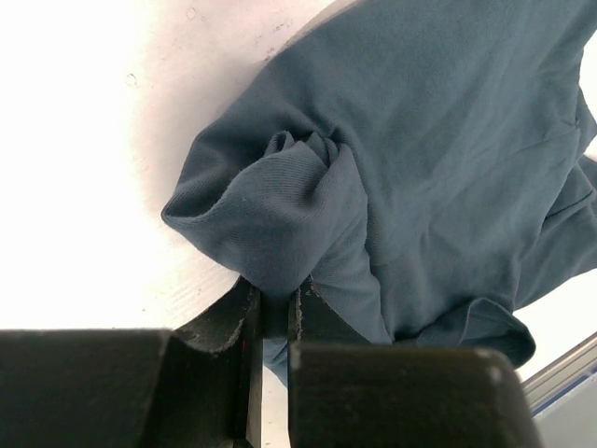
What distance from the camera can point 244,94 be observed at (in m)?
0.13

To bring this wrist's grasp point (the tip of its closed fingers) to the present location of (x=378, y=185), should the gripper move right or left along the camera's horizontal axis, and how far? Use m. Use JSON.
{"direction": "right", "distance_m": 0.042}

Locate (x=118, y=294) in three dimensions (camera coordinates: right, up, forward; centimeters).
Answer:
(-8.1, -3.1, 16.5)

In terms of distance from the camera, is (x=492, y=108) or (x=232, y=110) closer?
(x=232, y=110)

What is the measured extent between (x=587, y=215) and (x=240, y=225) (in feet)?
0.77

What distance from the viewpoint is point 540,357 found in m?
0.35

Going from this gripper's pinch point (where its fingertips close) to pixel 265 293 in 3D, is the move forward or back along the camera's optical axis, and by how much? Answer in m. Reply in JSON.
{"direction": "back", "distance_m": 0.041}

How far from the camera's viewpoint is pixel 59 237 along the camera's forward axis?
14.4cm

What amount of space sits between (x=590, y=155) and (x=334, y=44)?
203mm

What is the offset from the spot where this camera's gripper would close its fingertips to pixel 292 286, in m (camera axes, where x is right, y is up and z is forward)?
(0.004, -0.001, -0.036)

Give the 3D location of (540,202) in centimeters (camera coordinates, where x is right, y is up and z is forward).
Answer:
(14.0, 1.4, 20.8)

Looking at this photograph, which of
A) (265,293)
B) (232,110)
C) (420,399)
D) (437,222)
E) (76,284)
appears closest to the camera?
(420,399)

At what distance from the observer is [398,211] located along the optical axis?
175 mm

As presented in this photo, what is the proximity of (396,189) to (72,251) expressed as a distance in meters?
0.14

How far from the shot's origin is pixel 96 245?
0.495ft

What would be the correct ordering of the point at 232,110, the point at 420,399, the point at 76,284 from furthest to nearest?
the point at 76,284 → the point at 232,110 → the point at 420,399

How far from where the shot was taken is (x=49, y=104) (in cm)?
12.2

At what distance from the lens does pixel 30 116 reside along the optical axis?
0.400 ft

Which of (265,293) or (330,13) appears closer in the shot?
(265,293)

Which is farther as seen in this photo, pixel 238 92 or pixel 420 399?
pixel 238 92

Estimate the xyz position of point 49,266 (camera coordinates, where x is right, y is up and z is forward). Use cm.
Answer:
(-10.1, -1.6, 14.8)

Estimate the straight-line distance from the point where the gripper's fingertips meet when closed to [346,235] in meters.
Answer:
0.03

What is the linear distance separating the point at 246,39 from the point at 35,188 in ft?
0.31

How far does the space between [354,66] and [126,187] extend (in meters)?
0.10

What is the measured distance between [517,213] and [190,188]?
18.0 centimetres

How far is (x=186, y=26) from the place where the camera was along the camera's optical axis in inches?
4.95

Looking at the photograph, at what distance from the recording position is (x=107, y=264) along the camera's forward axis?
0.16 metres
